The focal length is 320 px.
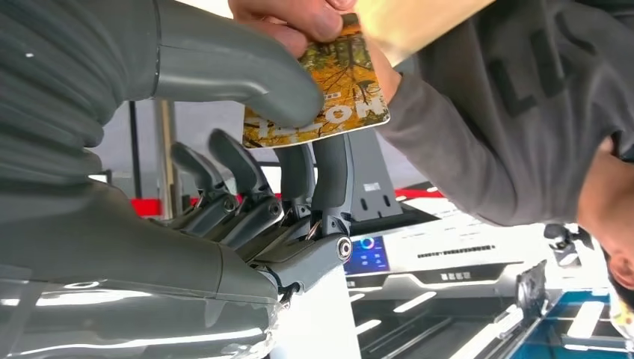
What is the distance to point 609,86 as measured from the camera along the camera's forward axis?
1.164 ft

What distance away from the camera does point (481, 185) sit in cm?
39.0

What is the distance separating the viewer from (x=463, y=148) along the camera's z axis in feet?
1.203

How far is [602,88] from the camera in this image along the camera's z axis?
1.165ft

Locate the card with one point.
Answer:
(330, 93)

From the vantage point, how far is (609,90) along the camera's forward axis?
0.355 meters
